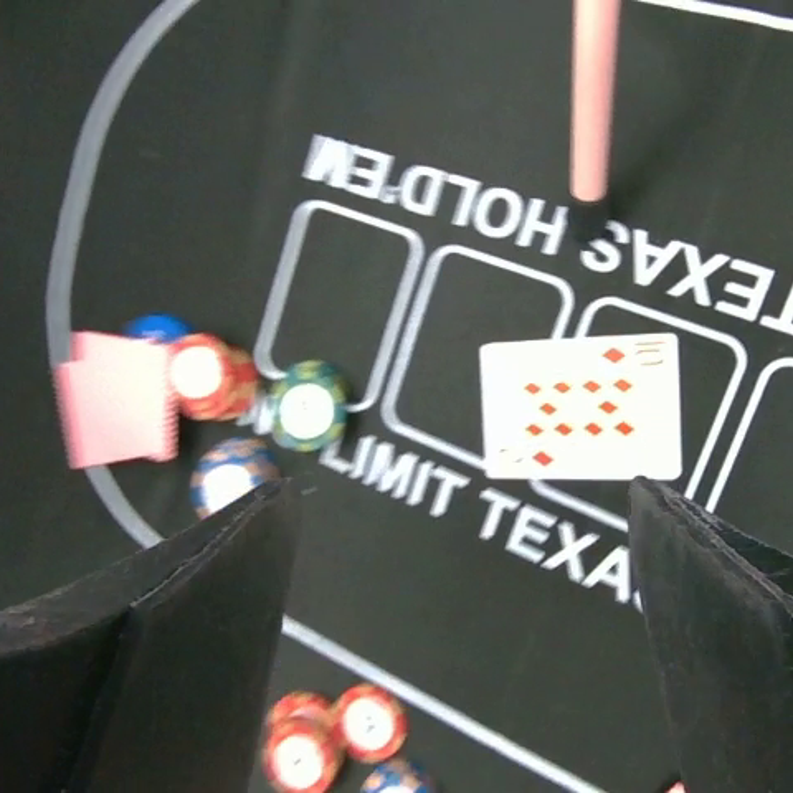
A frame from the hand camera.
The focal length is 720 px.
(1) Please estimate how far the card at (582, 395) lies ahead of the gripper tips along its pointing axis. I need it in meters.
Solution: 0.143
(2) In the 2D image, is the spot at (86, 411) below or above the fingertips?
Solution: above
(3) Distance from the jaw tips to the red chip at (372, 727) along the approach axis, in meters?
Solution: 0.050
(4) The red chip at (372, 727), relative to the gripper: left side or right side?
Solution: left
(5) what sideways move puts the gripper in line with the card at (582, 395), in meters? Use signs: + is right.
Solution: 0.055
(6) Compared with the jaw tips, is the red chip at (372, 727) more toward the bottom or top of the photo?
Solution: bottom
